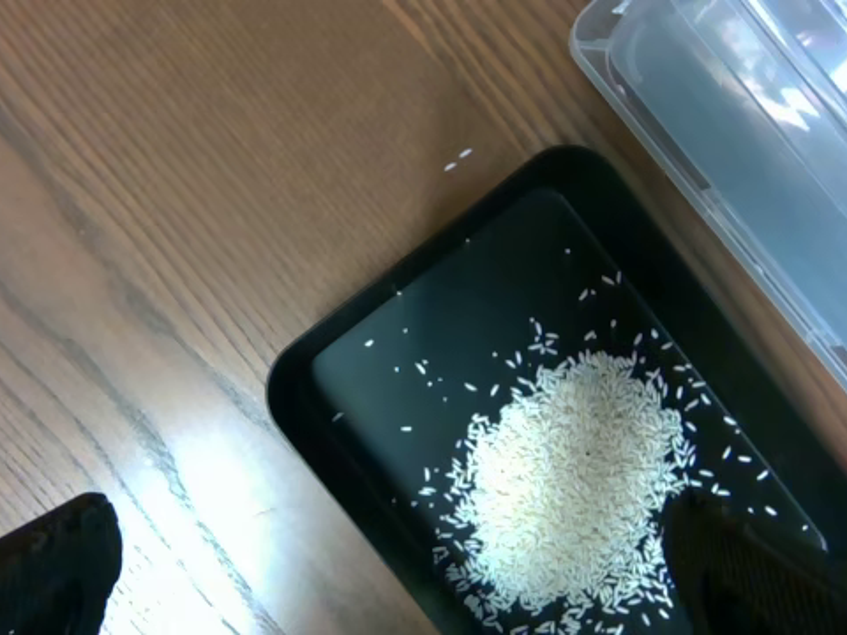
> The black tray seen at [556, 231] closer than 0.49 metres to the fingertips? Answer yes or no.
Yes.
